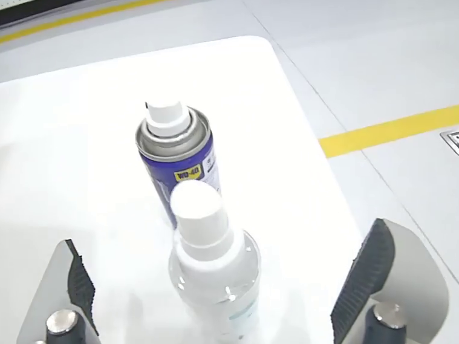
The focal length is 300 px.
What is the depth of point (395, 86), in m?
1.252
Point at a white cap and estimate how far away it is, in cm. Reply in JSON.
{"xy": [167, 120], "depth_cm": 14.7}
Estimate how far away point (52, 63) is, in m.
1.539
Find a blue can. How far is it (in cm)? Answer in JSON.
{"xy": [178, 158], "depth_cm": 16.0}
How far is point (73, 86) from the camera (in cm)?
35.3
